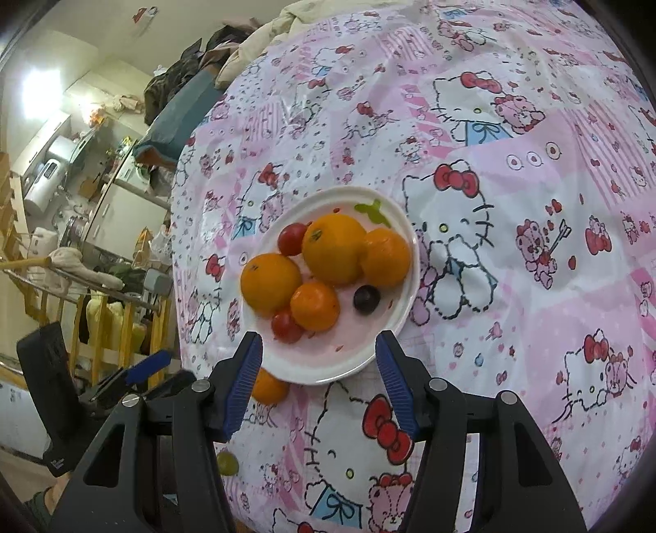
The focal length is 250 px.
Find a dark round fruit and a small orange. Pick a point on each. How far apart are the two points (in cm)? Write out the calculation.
Dark round fruit: pixel (367, 297), depth ≈ 20.6 cm
Small orange: pixel (315, 304), depth ≈ 21.0 cm
Gap across the image ≈ 4.4 cm
Depth gap = 21.0 - 20.6 = 0.4 cm
Total distance = √(gap across the image² + depth gap²) = √(4.4² + 0.4²) = 4.4 cm
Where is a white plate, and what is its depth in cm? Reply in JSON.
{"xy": [329, 356], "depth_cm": 21.2}
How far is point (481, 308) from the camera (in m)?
0.148
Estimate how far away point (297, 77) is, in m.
0.383
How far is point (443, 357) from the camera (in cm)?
15.4
